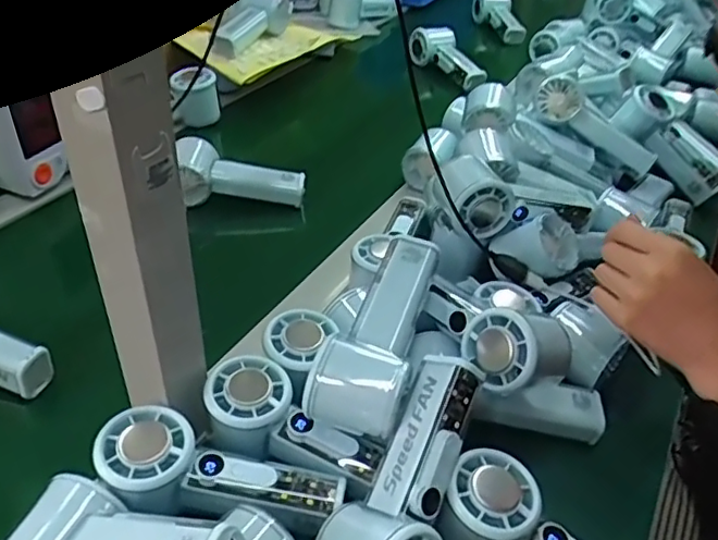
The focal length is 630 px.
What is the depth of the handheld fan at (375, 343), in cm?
43.7
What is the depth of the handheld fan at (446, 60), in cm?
98.7
